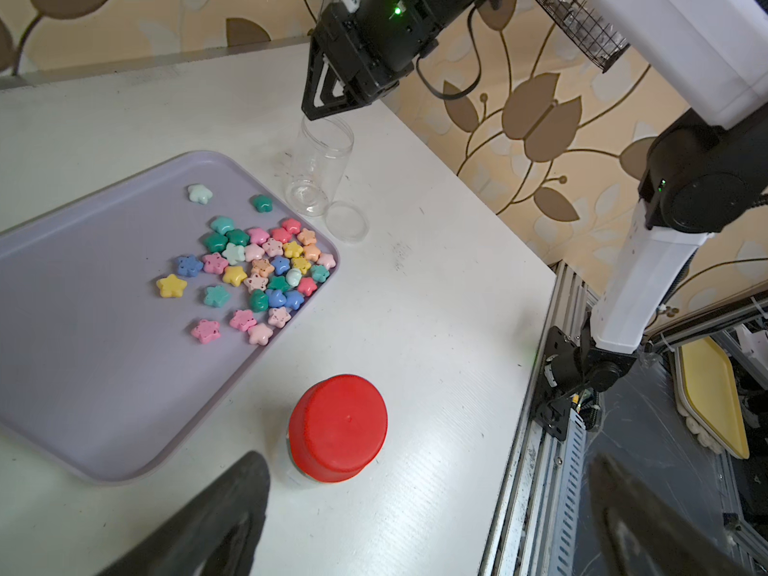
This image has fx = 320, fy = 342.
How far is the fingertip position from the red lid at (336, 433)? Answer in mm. 155 millimeters.
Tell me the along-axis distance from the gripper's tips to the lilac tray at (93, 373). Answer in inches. 5.8 inches.
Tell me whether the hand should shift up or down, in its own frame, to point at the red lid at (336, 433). Down.
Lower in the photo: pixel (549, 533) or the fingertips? Pixel (549, 533).
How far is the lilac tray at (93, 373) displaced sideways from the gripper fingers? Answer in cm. Left by 28.4 centimeters.
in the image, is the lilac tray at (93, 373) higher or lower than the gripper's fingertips Higher.
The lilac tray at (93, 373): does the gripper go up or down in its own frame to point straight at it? Down.
